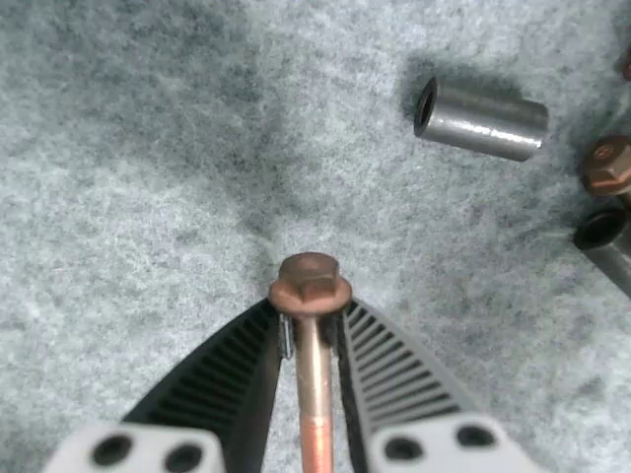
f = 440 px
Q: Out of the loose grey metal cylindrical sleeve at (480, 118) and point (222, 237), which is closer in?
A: The loose grey metal cylindrical sleeve at (480, 118).
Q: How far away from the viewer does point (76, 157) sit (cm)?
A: About 13.9 cm.
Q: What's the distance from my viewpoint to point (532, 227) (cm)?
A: About 15.2 cm.
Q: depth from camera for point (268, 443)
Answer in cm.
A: About 17.7 cm.
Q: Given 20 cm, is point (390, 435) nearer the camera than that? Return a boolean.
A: True
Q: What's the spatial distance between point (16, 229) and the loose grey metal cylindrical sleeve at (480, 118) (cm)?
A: About 14.9 cm.
